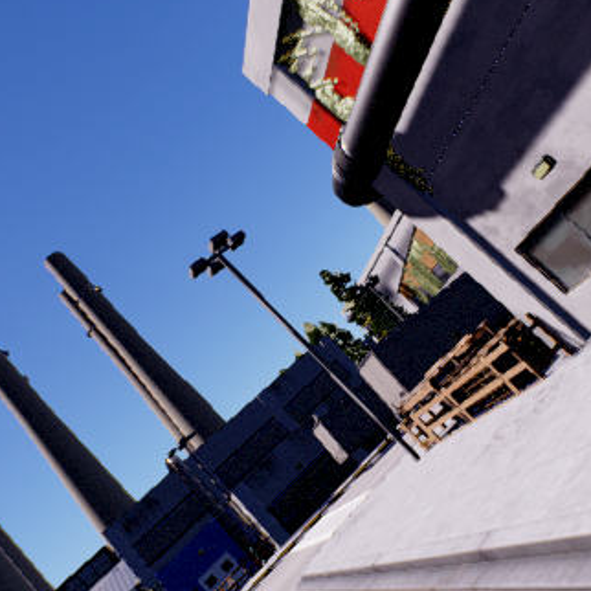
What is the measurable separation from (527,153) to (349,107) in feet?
15.1

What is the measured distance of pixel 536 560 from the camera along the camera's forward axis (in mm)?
6363

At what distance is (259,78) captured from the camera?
15553 millimetres

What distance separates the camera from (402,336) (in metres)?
26.2

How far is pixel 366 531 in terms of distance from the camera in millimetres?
16109

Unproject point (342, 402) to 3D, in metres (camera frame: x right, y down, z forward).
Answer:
(3.04, 6.69, 36.99)

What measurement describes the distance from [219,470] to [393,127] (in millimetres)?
41988

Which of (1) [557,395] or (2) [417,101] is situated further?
(2) [417,101]

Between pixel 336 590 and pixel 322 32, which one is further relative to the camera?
pixel 336 590

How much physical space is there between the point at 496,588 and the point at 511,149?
7.97 metres

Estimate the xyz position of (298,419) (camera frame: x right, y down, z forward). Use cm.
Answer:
(39, 1087, 5226)

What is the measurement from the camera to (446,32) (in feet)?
35.4

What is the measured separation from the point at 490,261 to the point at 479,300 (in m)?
15.0

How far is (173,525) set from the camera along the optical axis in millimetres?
47070

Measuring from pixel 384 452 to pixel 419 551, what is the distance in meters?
28.0

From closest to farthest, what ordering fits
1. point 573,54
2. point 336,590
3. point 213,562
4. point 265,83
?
1. point 573,54
2. point 336,590
3. point 265,83
4. point 213,562

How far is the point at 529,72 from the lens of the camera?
10062 mm

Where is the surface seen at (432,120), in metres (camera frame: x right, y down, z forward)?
(2.95, -3.76, 12.35)

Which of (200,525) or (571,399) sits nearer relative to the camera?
(571,399)

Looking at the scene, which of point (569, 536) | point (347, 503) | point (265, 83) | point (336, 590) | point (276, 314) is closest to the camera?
point (569, 536)

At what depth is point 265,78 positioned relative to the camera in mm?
15376

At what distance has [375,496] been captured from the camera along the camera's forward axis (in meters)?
20.5

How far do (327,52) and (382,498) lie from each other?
1326 cm
